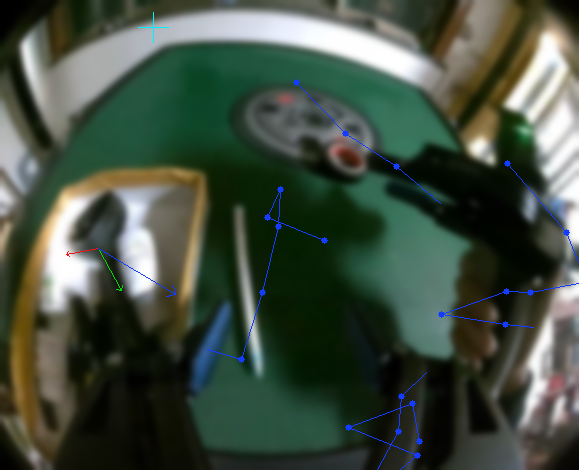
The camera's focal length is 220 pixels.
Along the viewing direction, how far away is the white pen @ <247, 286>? The distance from the camera to the white pen @ <247, 286> is 168 mm.
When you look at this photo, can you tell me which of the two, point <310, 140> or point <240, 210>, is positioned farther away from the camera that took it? From the camera's viewpoint, the farther of point <310, 140> and point <240, 210> is point <310, 140>.
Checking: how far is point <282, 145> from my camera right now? The picture puts point <282, 145> at a depth of 249 mm.
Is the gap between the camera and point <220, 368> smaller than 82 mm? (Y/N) N
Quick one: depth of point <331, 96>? The range from the camera to point <331, 96> is 339 mm.
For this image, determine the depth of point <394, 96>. The distance from the camera to point <394, 96> is 424 mm.
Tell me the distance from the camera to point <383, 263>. Along the camera's viewing axis, point <383, 263> is 207 mm out.
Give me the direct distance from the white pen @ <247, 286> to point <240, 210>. Between the white pen @ <247, 286> and point <240, 210>, the distance is 68 mm.
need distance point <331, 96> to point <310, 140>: Measured in 3D, the distance from point <331, 96> to point <310, 140> is 165 mm.
